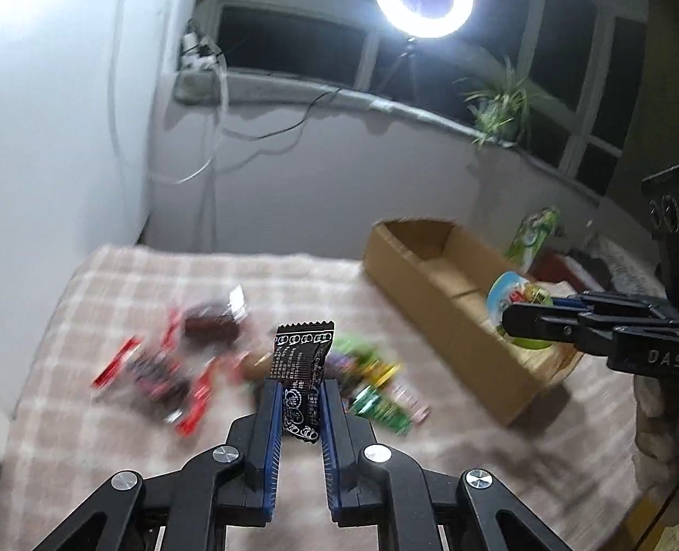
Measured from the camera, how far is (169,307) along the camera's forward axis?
27.2cm

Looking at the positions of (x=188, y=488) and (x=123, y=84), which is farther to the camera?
(x=123, y=84)

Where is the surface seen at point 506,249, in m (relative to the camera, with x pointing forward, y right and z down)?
(1.081, 0.599, -0.103)

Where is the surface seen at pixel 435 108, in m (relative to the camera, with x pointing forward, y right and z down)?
(0.801, 0.272, -0.457)

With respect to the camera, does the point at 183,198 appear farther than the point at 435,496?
Yes

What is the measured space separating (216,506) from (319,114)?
29.34 inches

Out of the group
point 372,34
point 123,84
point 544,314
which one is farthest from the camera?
point 372,34

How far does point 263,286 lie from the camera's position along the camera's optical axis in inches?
13.14

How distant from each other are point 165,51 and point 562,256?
4.234ft

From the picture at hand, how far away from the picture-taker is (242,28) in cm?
108.4

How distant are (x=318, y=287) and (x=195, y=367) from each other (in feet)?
0.539

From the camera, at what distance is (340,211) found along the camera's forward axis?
82.7 centimetres

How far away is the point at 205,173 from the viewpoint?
67.8cm

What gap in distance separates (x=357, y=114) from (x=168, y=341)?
25.87 inches

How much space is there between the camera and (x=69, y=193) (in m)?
0.254

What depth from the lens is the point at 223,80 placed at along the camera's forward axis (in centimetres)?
56.5

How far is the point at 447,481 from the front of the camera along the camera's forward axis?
7.0 cm

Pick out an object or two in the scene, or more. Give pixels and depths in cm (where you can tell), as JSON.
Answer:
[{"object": "plant", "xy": [502, 102], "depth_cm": 74.4}, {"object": "pouch", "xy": [509, 286], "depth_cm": 17.6}, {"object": "black snack packet", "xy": [301, 360], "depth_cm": 12.6}, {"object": "open cardboard box", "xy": [420, 263]}, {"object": "checked cloth", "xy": [146, 281], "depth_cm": 28.9}]
